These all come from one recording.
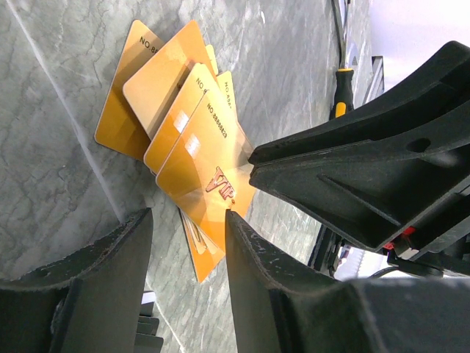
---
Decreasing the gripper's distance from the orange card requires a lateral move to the left.
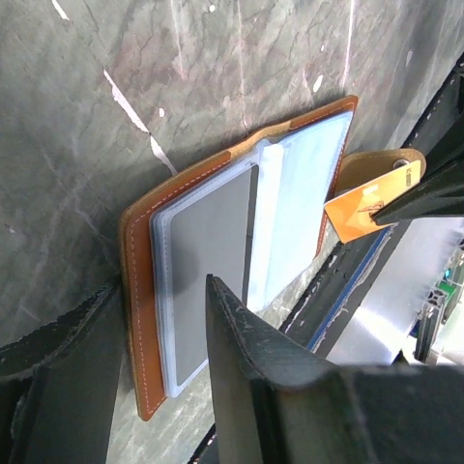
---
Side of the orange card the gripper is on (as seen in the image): left
